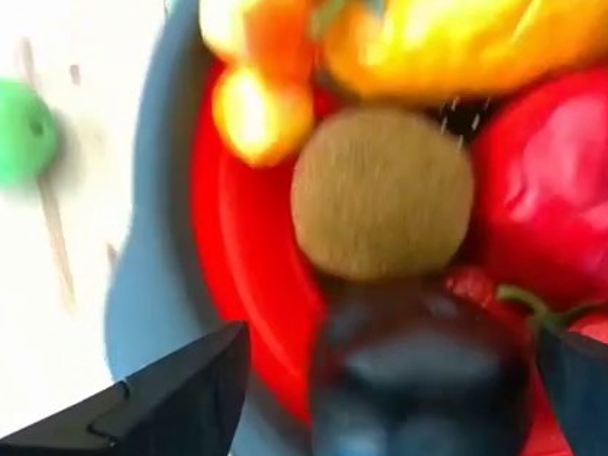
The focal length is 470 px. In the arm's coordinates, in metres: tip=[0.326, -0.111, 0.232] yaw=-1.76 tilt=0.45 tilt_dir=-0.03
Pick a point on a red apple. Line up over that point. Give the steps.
Red apple: pixel (602, 178)
Going straight down, the gripper lands at: (396, 342)
Gap right in the picture ≈ 0.054 m
Gap up in the picture ≈ 0.041 m
Picture right, in the arm's axes = (cos(yaw), sin(yaw)) = (cos(-1.76), sin(-1.76)) = (-0.188, -0.982)
Picture up, in the arm's axes = (-sin(yaw), cos(yaw)) = (0.982, -0.188)
Move = gap right * picture right + gap up * picture up = 0.054 * (-0.188, -0.982) + 0.041 * (0.982, -0.188) = (0.030, -0.061) m
Target = tip + move = (0.326, -0.111) + (0.030, -0.061) = (0.356, -0.172) m
Distance to move = sqrt(0.030^2 + (-0.061)^2) = 0.068 m
Lined up already (within 0.02 m)? 0.068 >= 0.02, so no
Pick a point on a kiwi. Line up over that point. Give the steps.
Kiwi: pixel (381, 193)
Going straight down, the gripper lands at: (396, 342)
Gap right in the picture ≈ -0.003 m
Gap up in the picture ≈ 0.038 m
Picture right, in the arm's axes = (cos(yaw), sin(yaw)) = (cos(-1.76), sin(-1.76)) = (-0.188, -0.982)
Picture up, in the arm's axes = (-sin(yaw), cos(yaw)) = (0.982, -0.188)
Move = gap right * picture right + gap up * picture up = -0.003 * (-0.188, -0.982) + 0.038 * (0.982, -0.188) = (0.038, -0.004) m
Target = tip + move = (0.326, -0.111) + (0.038, -0.004) = (0.364, -0.115) m
Distance to move = sqrt(0.038^2 + (-0.004)^2) = 0.038 m
Lined up already (within 0.02 m)? 0.038 >= 0.02, so no
